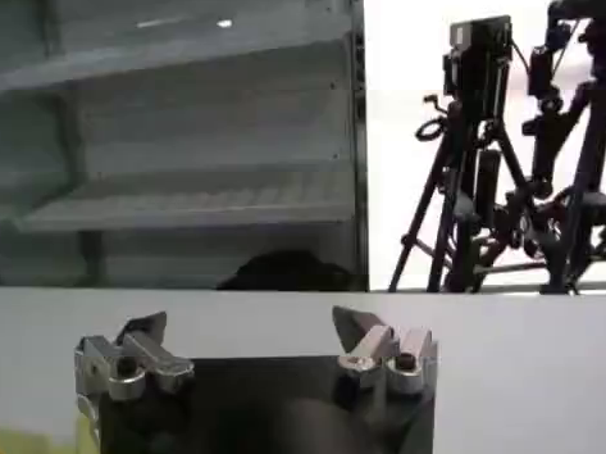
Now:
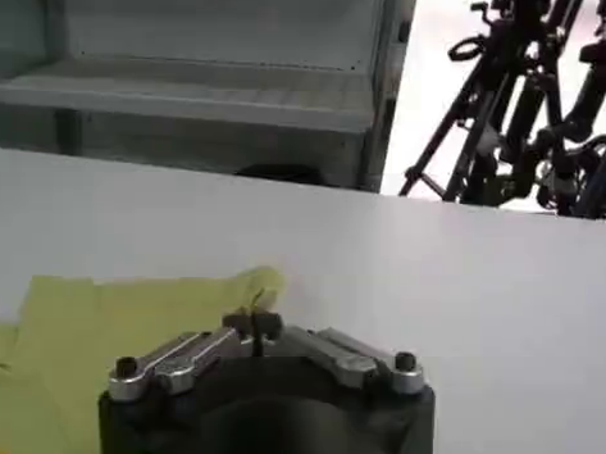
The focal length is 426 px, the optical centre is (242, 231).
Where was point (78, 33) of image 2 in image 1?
[94, 159]
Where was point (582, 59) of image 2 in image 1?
[525, 133]
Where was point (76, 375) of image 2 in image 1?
out of view
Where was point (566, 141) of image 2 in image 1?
[535, 199]
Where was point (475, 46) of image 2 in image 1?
[438, 126]
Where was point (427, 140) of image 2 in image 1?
[414, 209]
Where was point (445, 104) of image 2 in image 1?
[423, 177]
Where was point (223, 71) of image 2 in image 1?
[222, 175]
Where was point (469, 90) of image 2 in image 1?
[441, 161]
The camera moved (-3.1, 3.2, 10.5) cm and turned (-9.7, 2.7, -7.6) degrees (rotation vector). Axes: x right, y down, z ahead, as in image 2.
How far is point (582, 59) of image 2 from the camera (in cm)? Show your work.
In image 1: (525, 133)
Lens distortion: small
With the camera's turn undone = (525, 133) rotated by (9.7, -2.7, 7.6) degrees = (525, 97)
Disparity in x = 525 − 582 = -57 px
Pixels from centre = 525 − 242 = 283 px
Depth = (focal length × move right − pixels from centre × move ahead) ÷ disparity = (426 × (-3.1) − 283 × 10.5) ÷ (-57) = (-1320.6 − 2971.5) ÷ (-57) = -4292.1 ÷ (-57) = 75.3 cm
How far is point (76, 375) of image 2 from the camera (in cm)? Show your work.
In image 1: out of view, so can't triangulate
Depth by eye ≈ 20.1 cm
